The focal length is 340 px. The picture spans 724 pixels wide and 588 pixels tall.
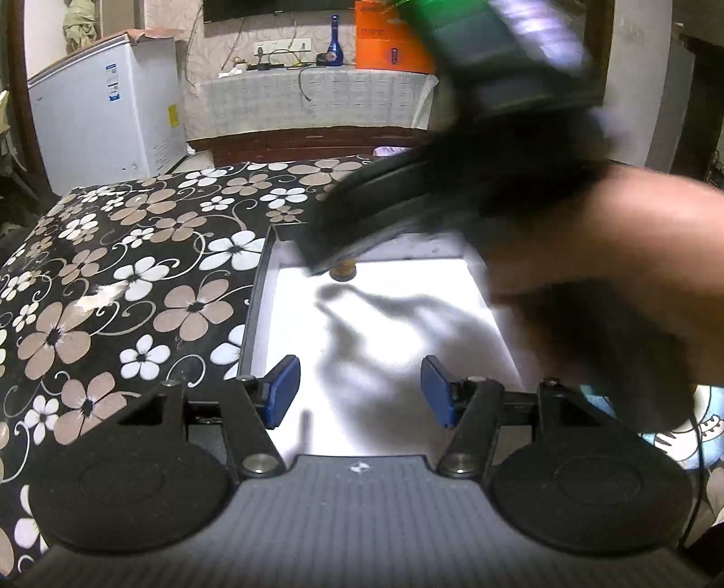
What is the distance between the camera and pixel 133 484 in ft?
0.140

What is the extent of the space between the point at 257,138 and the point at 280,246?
1.588 metres

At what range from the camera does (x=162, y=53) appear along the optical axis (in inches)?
50.72

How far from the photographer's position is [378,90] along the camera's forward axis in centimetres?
147.0

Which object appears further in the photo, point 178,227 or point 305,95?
point 305,95

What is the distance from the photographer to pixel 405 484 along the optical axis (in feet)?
0.168

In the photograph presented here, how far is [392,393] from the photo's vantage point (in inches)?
7.78

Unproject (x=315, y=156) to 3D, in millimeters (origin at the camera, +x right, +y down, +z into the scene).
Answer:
(-241, -674, 1689)

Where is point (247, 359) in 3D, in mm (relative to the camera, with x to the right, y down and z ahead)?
(-61, 40, 172)

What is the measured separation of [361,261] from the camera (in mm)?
294

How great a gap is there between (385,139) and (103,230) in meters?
1.545

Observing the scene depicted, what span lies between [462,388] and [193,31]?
2299mm

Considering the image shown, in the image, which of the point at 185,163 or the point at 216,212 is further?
the point at 185,163

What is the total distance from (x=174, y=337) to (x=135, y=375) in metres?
0.044

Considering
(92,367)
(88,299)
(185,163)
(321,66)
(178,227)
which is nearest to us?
(92,367)

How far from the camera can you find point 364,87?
57.31 inches

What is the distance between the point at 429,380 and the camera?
0.130 m

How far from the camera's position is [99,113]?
1.144 m

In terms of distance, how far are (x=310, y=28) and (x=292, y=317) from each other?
78.81 inches

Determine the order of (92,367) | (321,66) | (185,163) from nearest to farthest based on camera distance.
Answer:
1. (92,367)
2. (321,66)
3. (185,163)

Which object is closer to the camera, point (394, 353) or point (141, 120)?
point (394, 353)

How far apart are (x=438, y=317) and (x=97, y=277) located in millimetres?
336

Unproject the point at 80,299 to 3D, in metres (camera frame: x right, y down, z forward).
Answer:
(-0.278, 0.015, 0.250)
